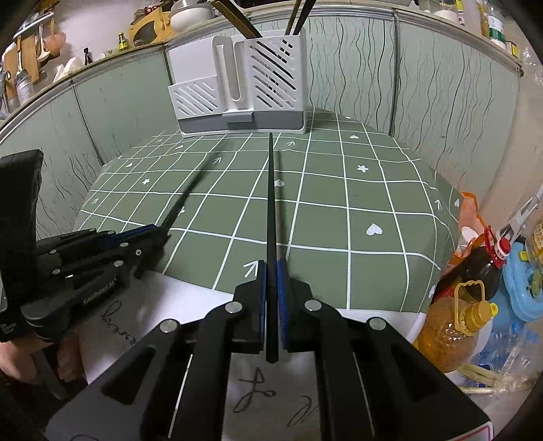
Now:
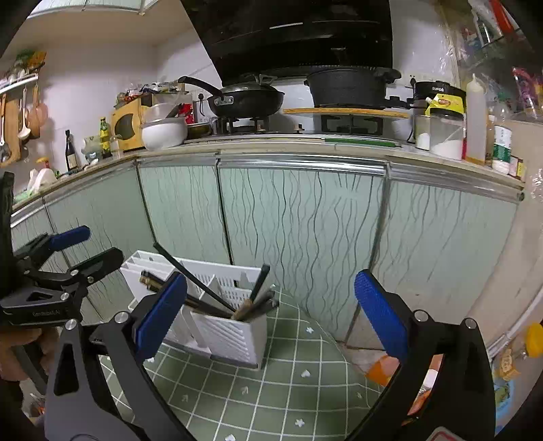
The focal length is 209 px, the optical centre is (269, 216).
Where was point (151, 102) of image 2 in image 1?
[173, 7]
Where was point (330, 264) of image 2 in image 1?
[357, 96]
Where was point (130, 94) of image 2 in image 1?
[149, 7]
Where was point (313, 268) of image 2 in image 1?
[341, 100]
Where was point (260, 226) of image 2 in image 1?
hidden
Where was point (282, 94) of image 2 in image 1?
out of view
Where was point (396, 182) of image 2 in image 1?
[404, 24]
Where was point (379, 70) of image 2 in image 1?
out of view
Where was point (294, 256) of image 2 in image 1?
[323, 90]
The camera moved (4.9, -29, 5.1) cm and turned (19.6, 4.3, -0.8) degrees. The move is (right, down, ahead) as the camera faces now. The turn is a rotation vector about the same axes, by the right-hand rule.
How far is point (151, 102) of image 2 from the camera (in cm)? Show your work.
Same point in image 1: (173, 7)
Lens distortion: too large to triangulate
Depth ≈ 82.3 cm
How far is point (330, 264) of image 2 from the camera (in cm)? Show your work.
Same point in image 1: (357, 96)
Lens distortion: too large to triangulate
Depth ≈ 55.3 cm
